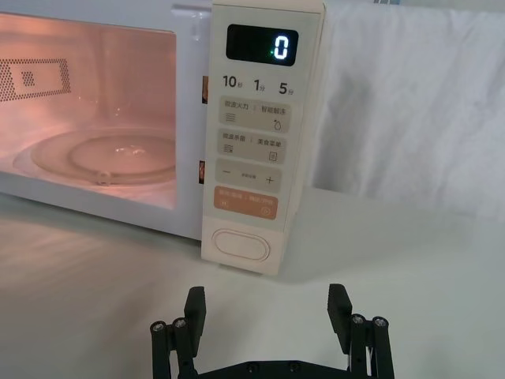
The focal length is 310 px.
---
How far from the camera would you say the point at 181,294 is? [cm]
The point at 181,294 sits about 29.4 cm away.

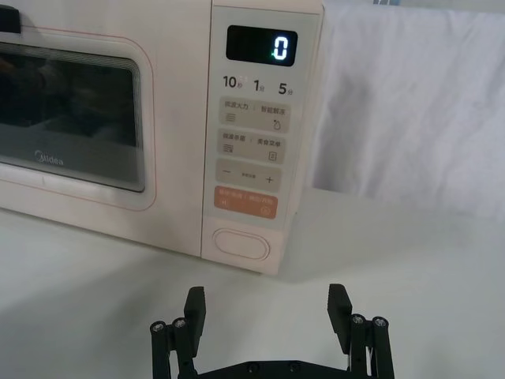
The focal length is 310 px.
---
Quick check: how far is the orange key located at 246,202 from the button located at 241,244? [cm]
Close to 4.7 cm.

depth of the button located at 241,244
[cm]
It's roughly 30.5 cm from the lens.

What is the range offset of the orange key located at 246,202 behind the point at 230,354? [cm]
By about 4.1 cm.

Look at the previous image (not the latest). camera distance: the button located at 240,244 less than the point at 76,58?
yes

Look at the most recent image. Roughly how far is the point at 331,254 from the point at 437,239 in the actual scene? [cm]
The distance is about 17.7 cm.

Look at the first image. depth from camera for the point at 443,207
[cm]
Looks like 60.0 cm.

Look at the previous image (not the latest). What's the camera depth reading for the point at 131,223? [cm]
Somewhere near 36.9 cm.

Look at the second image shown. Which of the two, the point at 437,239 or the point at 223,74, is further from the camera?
I'd go with the point at 437,239.

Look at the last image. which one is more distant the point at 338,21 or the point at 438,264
The point at 338,21 lies farther out.

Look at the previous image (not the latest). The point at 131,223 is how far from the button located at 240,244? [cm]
Straight line: 14.8 cm.

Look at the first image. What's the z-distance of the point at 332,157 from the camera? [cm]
61.6 cm or so.

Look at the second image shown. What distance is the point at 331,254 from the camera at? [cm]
Maybe 37.9 cm.

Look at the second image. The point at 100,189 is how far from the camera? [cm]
Depth: 32.6 cm.

